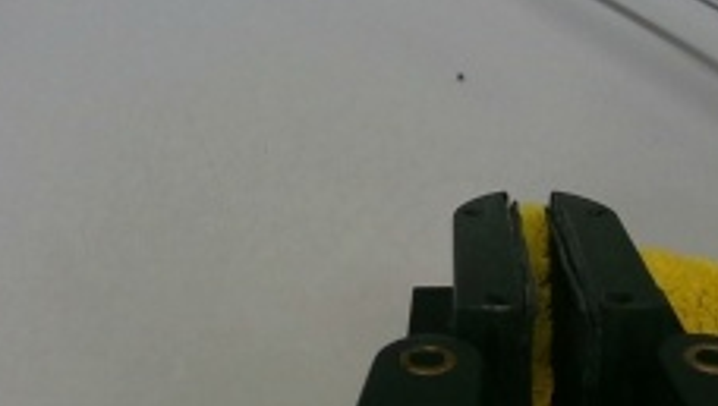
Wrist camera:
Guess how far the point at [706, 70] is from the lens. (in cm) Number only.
18.5
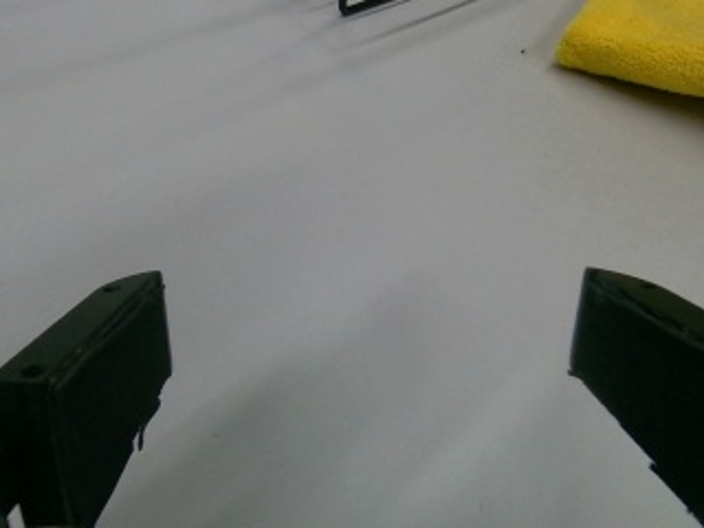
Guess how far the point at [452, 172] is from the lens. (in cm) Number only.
20.0
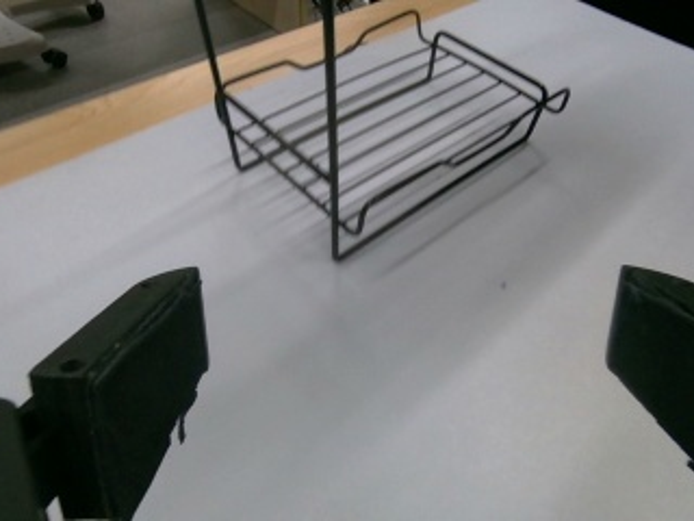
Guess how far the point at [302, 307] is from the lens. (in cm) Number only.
26.2
